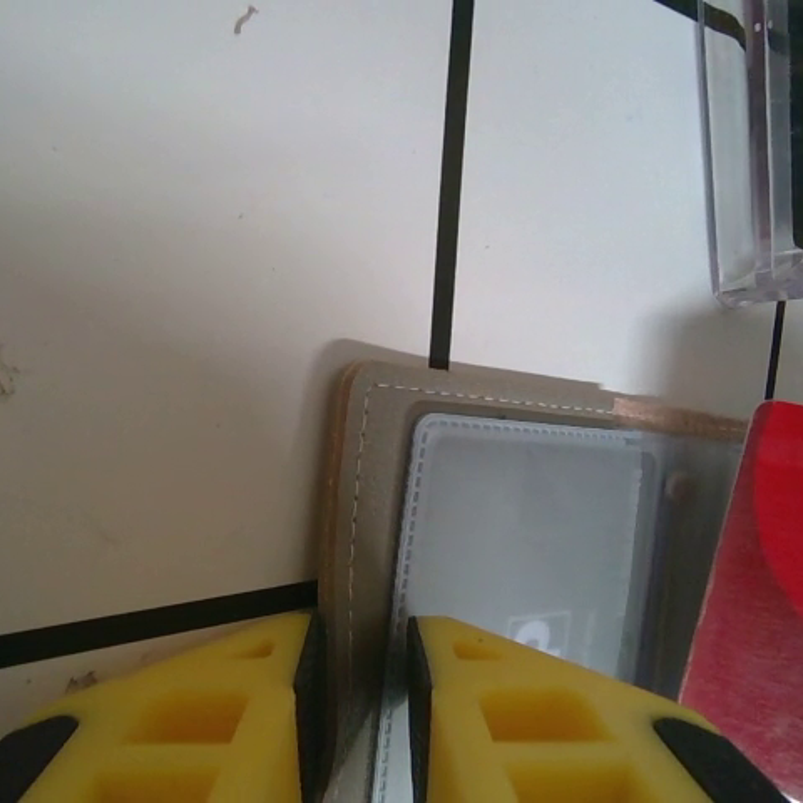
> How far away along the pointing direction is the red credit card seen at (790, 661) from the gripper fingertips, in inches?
0.3 inches from the fingertips.
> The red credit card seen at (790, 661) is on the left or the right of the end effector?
Right, that's it.
